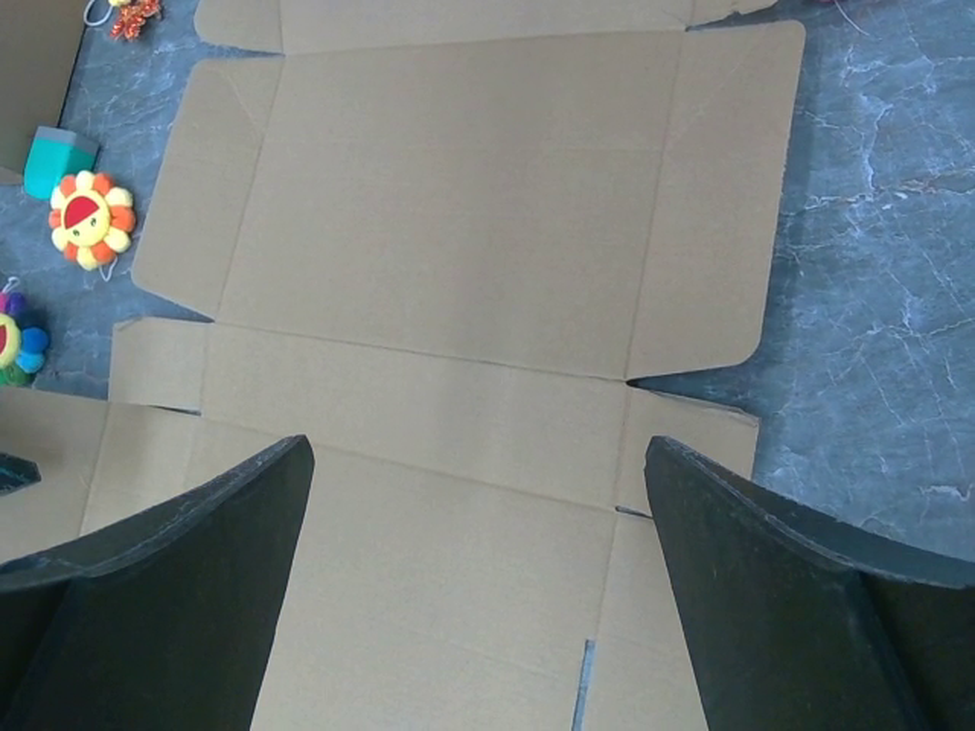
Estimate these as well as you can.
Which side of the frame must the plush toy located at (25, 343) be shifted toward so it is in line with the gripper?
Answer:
right
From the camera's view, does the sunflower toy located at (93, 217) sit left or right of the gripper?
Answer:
left
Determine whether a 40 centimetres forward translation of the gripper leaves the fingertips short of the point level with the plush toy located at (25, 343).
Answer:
no
